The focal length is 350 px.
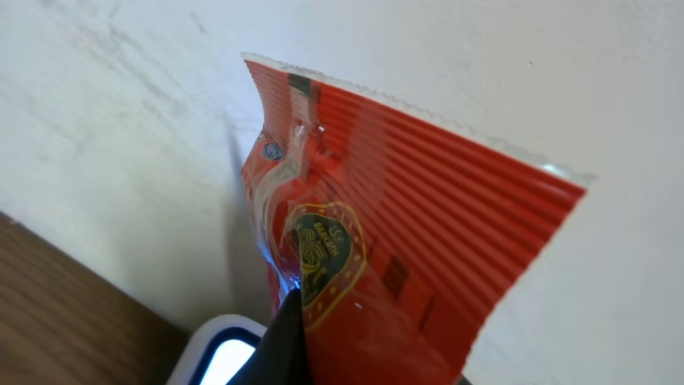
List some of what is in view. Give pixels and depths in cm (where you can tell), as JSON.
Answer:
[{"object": "red ridged foil packet", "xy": [429, 214]}, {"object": "white scanner", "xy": [219, 358], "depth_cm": 17.2}]

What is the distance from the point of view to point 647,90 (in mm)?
154

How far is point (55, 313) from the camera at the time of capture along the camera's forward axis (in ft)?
0.68

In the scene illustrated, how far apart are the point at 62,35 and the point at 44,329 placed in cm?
16.4

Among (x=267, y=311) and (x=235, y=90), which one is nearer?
(x=235, y=90)

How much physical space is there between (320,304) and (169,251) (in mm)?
180

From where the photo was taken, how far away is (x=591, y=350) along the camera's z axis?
0.23 meters

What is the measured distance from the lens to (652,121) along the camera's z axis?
15.9 centimetres

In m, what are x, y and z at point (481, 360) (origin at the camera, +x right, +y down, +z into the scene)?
(0.099, 0.118, 0.239)

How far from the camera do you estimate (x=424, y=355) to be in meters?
0.06

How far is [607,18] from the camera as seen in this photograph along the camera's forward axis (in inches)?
5.62

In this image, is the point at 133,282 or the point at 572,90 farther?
the point at 133,282

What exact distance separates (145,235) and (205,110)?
0.312 ft

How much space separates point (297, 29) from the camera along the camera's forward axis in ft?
0.51

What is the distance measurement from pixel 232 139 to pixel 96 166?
8.4 cm

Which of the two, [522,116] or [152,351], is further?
[152,351]

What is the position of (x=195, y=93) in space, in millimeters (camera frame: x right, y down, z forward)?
(-71, -48, 171)

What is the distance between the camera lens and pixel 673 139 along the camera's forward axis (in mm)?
162
